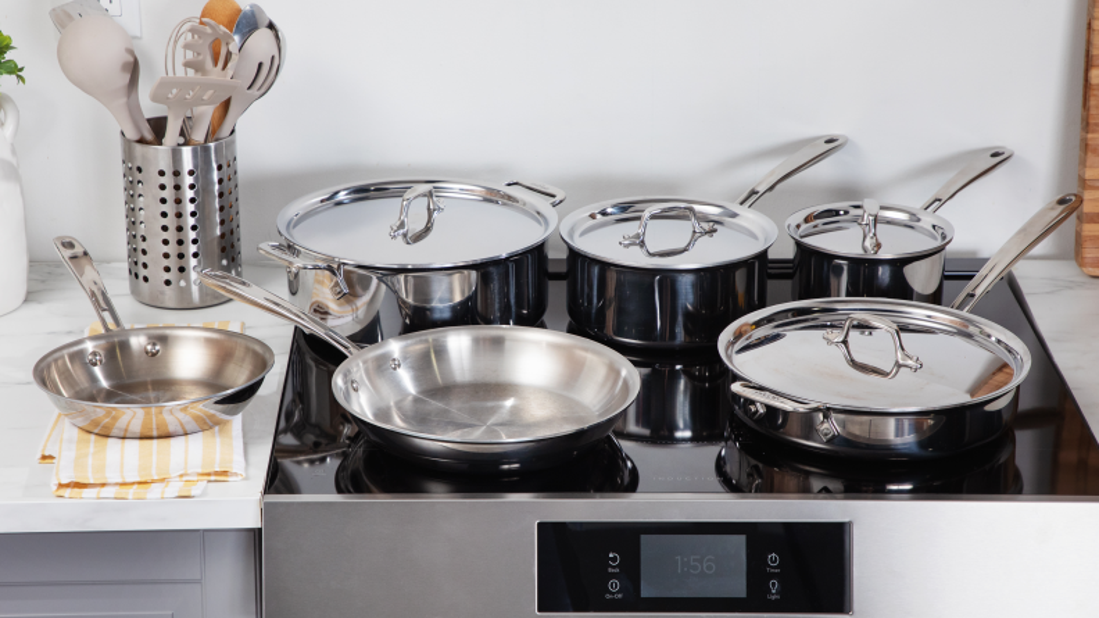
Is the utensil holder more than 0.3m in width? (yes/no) no
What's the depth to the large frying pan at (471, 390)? around 1.43m
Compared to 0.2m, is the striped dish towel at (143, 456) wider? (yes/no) no
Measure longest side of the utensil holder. around 0.19m
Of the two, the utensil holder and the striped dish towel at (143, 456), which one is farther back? the utensil holder
